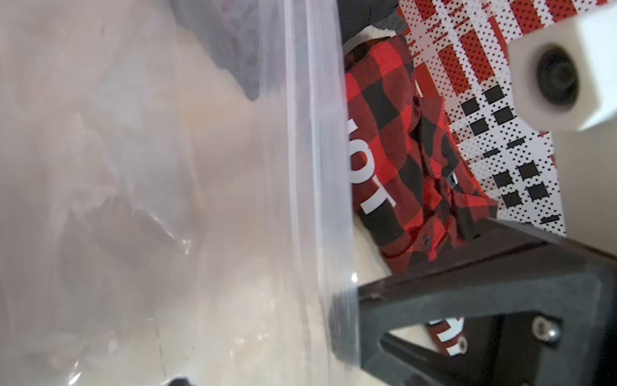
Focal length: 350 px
the surface at (467, 18) observed depth (cm) = 50.1
measured distance the surface at (467, 18) to the surface at (196, 177) (cm) = 45.8
lens-to-surface at (485, 46) distance (cm) = 49.5
estimated depth of the surface at (367, 11) (cm) = 37.6
